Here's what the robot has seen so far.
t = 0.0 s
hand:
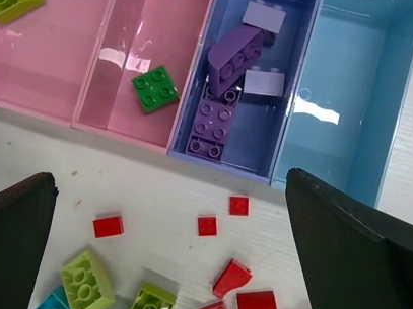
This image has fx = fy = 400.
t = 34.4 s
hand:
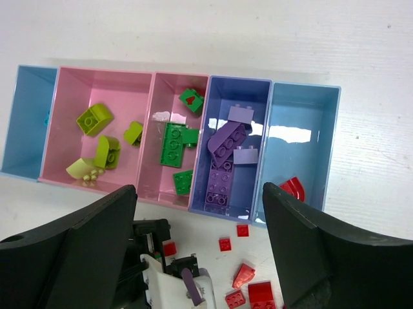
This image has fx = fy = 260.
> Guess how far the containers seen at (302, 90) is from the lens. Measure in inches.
About 11.8 in.
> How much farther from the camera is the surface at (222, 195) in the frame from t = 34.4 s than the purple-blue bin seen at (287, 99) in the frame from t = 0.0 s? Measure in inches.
2.4 in.
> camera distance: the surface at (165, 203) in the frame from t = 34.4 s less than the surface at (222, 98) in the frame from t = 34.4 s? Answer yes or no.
Yes.
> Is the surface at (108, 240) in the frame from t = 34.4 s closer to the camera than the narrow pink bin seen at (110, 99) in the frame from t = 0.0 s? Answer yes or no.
Yes.
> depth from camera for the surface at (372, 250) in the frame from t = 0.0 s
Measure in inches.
About 3.3 in.
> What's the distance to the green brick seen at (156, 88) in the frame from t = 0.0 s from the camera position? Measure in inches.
About 13.3 in.
